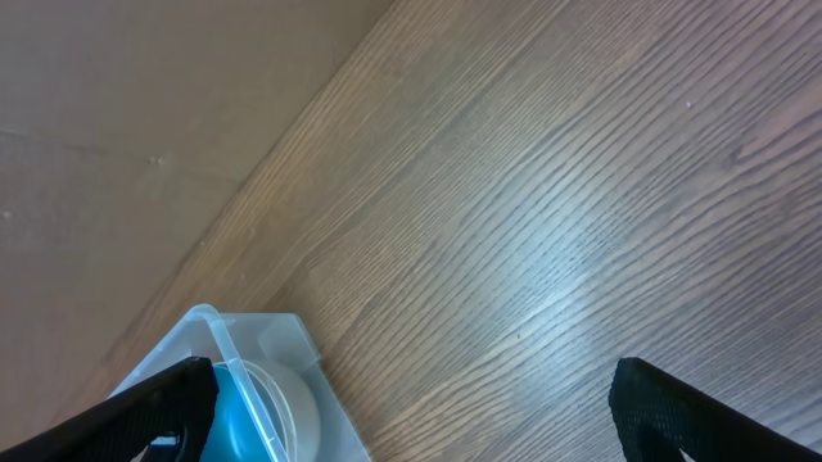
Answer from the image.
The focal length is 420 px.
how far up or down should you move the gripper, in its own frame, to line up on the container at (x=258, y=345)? You'd move 25.6 centimetres down.
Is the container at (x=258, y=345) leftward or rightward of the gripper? Easy: left.
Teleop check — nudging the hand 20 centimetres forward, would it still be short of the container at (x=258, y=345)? Yep.
